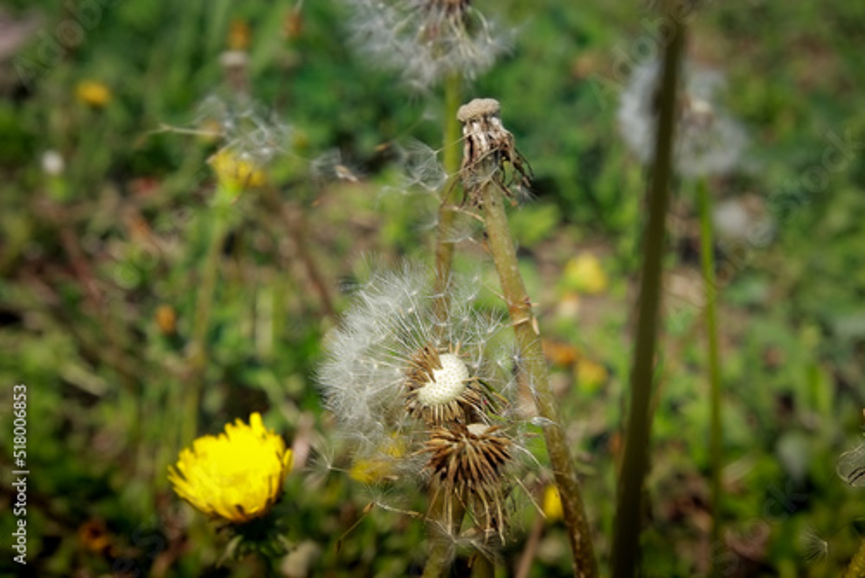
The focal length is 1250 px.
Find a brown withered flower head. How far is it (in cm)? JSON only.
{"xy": [473, 473], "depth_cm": 27.6}
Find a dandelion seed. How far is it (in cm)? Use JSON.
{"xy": [407, 359], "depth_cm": 29.7}
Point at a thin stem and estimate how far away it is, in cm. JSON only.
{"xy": [711, 359], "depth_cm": 37.3}
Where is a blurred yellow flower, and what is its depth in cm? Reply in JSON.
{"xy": [234, 471], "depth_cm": 31.7}
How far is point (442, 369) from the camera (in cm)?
28.4
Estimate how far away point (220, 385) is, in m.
0.49
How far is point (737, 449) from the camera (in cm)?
50.5
